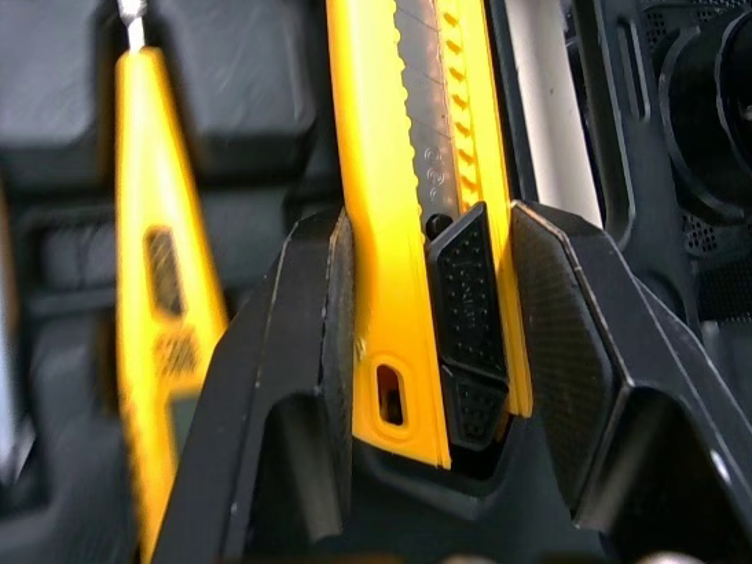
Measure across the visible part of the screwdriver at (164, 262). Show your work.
True size ≈ 1.4 cm
Edge pixels: (119, 262), (212, 262)
Apparent size = 212 - 119 = 93 px
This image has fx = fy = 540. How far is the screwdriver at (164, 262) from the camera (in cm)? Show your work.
Depth = focal length * true size / apparent size = 540 * 1.4 / 93 = 8.1 cm
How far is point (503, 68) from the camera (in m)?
0.116
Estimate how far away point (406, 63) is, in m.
0.099
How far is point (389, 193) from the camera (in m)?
0.093
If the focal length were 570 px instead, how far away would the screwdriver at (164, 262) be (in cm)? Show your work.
Depth = focal length * true size / apparent size = 570 * 1.4 / 93 = 8.6 cm
